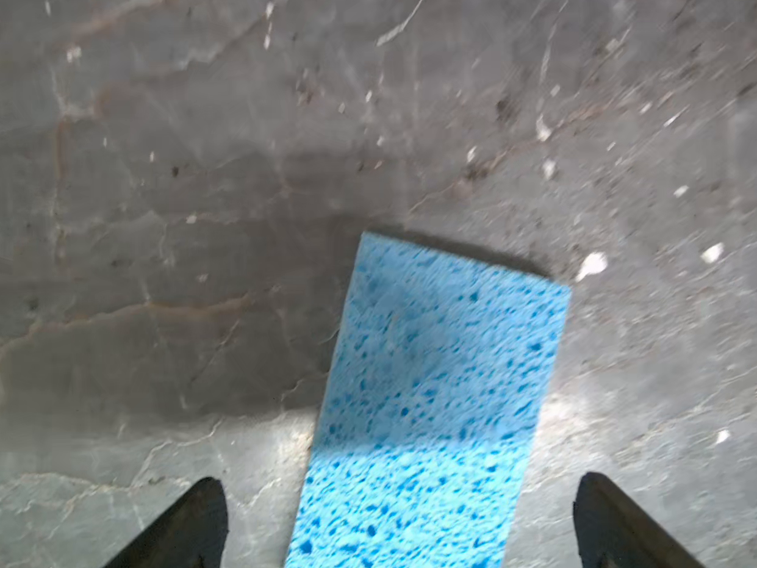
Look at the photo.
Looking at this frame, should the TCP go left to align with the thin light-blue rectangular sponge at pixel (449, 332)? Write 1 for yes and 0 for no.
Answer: 0
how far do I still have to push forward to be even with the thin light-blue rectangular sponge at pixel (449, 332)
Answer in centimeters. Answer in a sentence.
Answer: In the pointing direction, the distance still to close between the jaws and the thin light-blue rectangular sponge at pixel (449, 332) is 5.2 cm.
